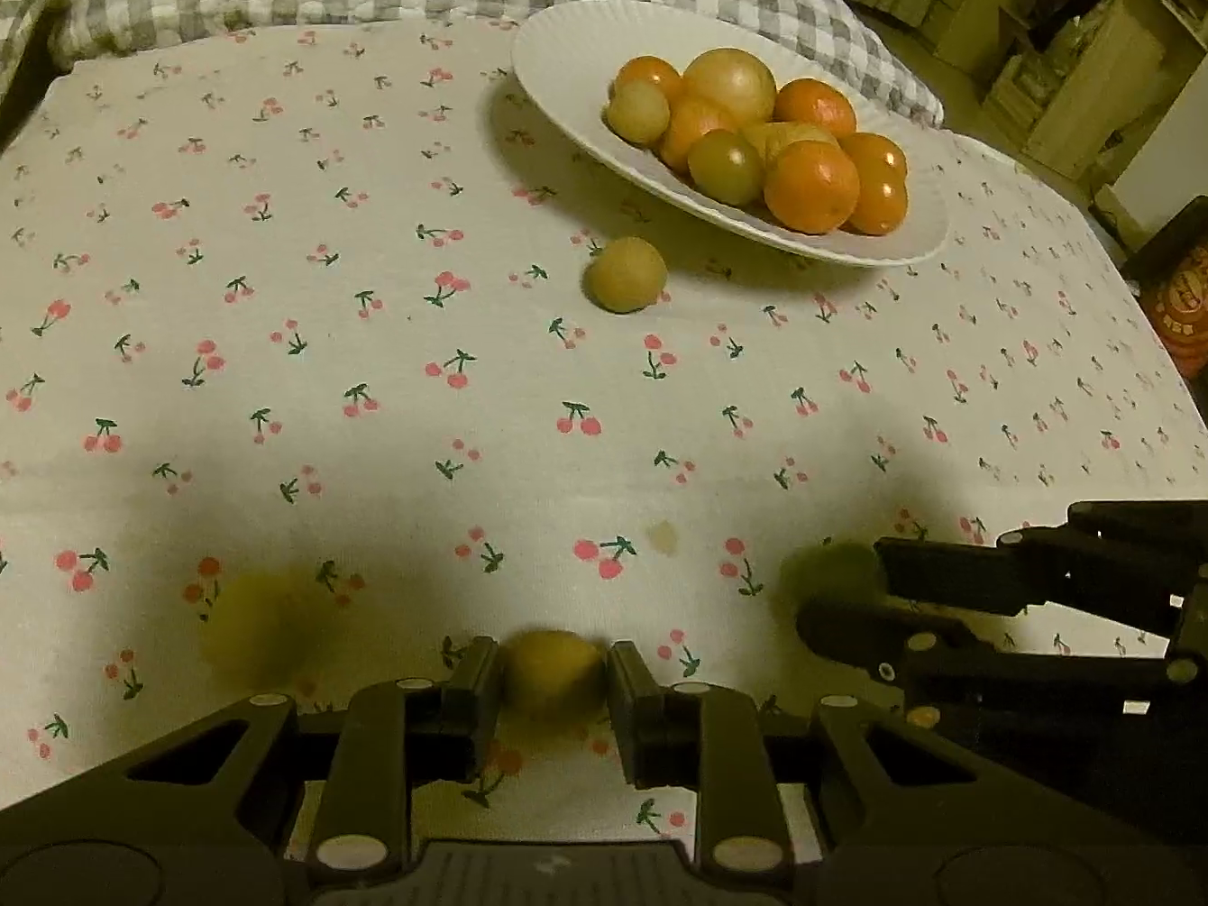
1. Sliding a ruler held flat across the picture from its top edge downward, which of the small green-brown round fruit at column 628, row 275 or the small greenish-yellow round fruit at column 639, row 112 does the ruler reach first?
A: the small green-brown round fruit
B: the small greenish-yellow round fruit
B
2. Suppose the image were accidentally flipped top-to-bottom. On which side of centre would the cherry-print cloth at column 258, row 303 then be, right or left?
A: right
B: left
B
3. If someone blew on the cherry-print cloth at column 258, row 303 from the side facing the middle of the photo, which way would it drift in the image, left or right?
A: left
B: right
A
